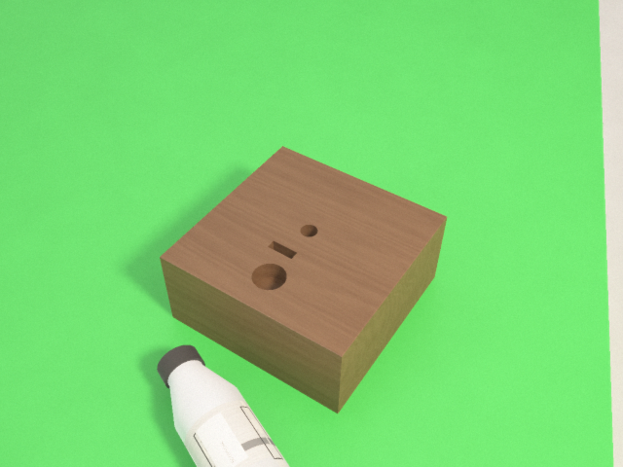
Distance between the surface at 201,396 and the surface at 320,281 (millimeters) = 108
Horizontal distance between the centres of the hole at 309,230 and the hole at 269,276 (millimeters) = 52
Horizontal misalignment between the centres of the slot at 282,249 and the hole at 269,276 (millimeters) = 26
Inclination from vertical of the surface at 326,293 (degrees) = 90
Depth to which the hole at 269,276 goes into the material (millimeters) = 15
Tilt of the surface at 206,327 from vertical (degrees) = 0
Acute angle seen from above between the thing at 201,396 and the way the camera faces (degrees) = 34
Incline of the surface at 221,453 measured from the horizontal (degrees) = 27
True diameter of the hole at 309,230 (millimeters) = 13
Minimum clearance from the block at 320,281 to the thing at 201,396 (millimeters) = 25
